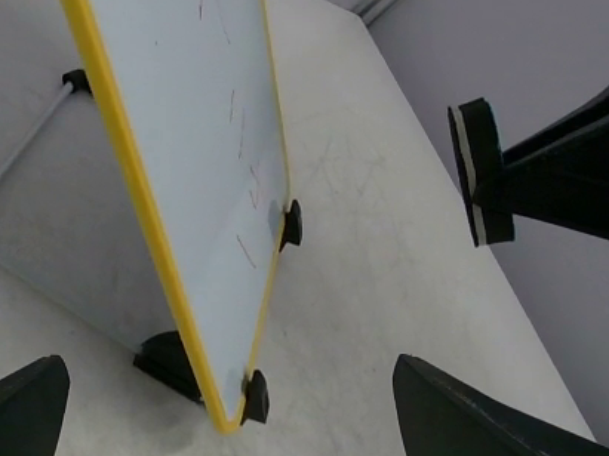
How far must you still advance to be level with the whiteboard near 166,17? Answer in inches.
4.5 in
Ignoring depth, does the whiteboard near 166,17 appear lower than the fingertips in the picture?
no
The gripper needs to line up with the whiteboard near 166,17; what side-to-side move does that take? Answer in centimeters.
2.1 cm to the left
